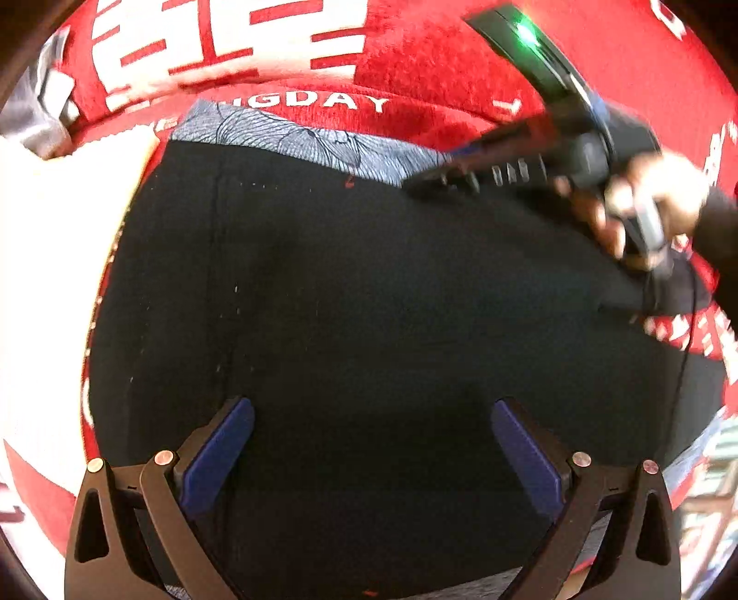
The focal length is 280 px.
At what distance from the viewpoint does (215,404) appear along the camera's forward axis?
11.9cm

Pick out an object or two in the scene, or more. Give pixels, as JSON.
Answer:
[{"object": "crumpled grey garment", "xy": [41, 120]}, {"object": "red blanket", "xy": [438, 60]}, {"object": "white cloth", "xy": [41, 258]}]

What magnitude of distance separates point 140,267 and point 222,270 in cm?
6.0

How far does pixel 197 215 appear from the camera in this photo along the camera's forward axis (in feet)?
0.485

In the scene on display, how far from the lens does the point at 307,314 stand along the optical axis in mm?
145

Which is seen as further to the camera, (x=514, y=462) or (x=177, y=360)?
(x=177, y=360)

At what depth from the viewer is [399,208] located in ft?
0.566

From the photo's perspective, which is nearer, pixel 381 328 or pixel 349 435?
pixel 349 435

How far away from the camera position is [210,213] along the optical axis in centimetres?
15.0

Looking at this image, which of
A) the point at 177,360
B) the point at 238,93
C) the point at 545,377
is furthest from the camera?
the point at 238,93

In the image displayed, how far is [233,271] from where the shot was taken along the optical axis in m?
0.143

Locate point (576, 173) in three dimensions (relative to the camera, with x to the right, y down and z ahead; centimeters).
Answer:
(10.0, -6.8, 10.0)

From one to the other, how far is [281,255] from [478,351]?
12.4 cm

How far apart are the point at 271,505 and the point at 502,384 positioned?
0.139 meters

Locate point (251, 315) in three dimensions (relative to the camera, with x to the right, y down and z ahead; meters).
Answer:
(-0.062, 0.001, 0.139)

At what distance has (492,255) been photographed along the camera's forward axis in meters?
0.172

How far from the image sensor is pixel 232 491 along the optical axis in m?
0.107

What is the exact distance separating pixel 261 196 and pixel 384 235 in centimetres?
8.2
